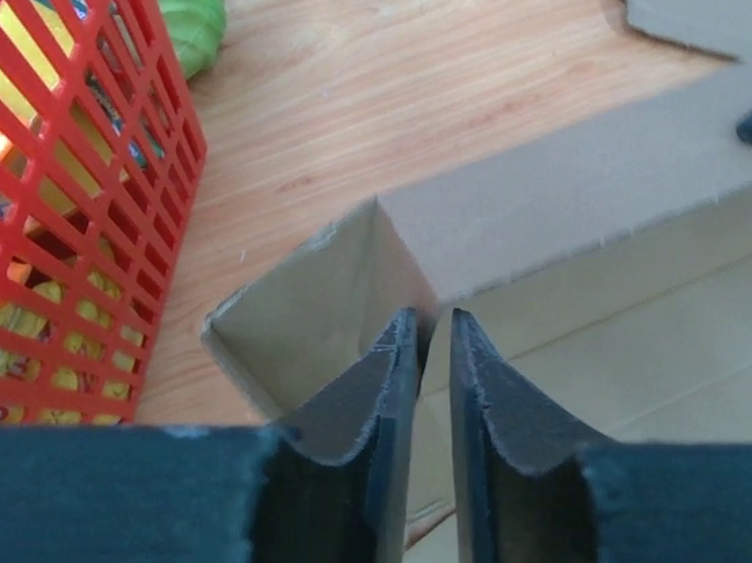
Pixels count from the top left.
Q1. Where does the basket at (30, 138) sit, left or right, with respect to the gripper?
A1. left

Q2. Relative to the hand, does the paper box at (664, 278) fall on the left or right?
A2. right

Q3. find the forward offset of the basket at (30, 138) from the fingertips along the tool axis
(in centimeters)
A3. 6.6cm

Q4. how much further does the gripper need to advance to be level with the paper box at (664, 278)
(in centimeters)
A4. 12.6cm

